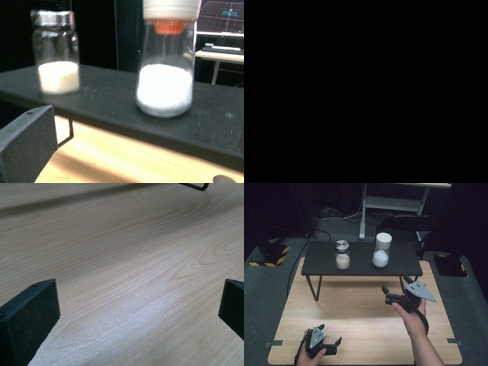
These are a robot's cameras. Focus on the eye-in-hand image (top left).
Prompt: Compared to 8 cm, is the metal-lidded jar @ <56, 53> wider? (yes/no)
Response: No.

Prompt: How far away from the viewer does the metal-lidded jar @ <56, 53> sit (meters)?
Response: Roughly 0.232 m from the viewpoint.

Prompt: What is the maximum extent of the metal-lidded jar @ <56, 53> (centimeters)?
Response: Roughly 10.0 cm at its longest.

